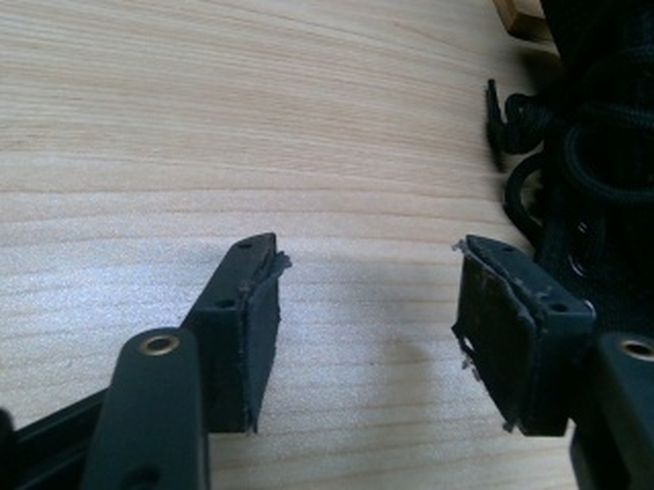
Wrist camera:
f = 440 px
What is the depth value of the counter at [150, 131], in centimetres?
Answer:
13.6 cm
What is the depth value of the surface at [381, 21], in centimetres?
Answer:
19.7 cm
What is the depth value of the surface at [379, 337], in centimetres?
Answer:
11.9 cm
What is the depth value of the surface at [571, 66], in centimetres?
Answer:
13.3 cm
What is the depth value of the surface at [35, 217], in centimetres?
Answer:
11.4 cm
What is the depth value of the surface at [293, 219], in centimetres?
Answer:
13.2 cm
